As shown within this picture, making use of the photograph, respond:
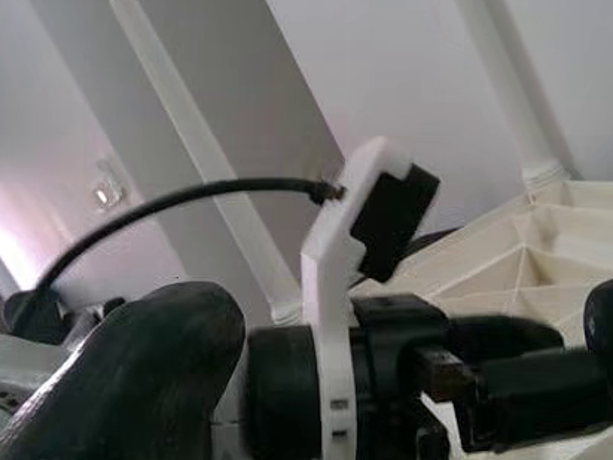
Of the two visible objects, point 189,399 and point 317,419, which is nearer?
point 189,399

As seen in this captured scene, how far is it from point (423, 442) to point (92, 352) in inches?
5.05

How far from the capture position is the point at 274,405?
18.3cm

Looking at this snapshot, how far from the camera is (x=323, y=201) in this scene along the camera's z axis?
212 mm

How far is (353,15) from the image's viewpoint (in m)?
0.817

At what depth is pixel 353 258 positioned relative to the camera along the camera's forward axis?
0.195 metres

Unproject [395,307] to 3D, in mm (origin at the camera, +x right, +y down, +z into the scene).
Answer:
(30, 26, 200)

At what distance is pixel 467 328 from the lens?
0.659 feet

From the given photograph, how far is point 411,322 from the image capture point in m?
0.194

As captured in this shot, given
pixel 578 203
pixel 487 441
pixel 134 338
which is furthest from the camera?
pixel 578 203

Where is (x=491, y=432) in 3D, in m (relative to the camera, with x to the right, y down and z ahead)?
(0.051, 0.056, 0.161)

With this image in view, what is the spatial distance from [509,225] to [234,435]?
46.1 cm

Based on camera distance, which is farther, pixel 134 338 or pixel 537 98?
pixel 537 98

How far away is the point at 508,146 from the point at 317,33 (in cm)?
33.6

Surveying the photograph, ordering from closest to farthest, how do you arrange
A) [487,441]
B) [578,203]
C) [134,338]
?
[134,338], [487,441], [578,203]

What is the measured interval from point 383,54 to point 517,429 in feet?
2.333

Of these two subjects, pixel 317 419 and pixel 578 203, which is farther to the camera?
pixel 578 203

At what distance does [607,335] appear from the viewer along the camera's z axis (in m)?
0.083

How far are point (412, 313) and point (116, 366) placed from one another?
13.8cm

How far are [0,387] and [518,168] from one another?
2.086 ft

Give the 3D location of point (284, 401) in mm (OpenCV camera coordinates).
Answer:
(-6, 52, 184)

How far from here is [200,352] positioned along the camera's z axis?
8.4 centimetres

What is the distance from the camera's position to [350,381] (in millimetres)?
183
